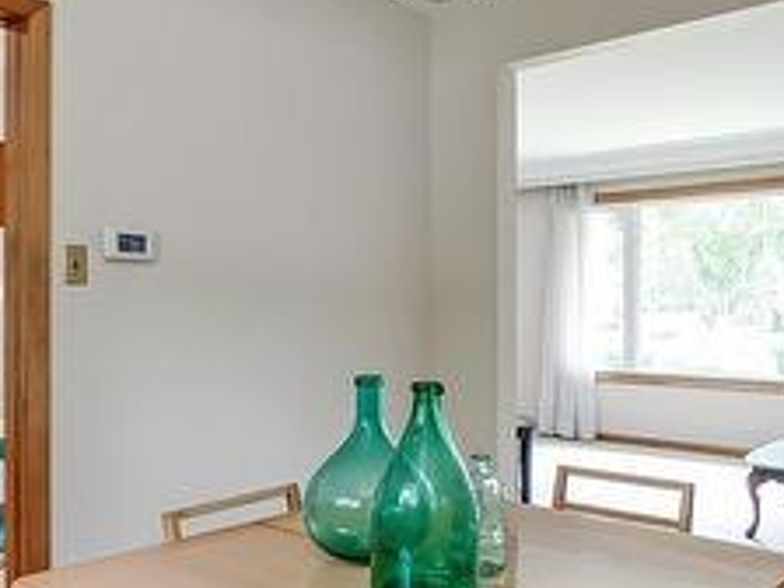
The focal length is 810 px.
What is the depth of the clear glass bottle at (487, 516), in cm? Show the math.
Opposite edges: (485, 454), (498, 576)
Actual span: about 21.8 cm
Span in the image = sqrt((498 - 485)^2 + (576 - 454)^2) = 123 px
Depth = focal length * actual span / span in the image = 810 * 21.8 / 123 = 143.6 cm
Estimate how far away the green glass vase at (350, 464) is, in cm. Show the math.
Opposite edges: (373, 372), (331, 556)
Actual span: about 33.7 cm
Span in the image = sqrt((373 - 331)^2 + (556 - 372)^2) = 189 px
Depth = focal length * actual span / span in the image = 810 * 33.7 / 189 = 144.4 cm
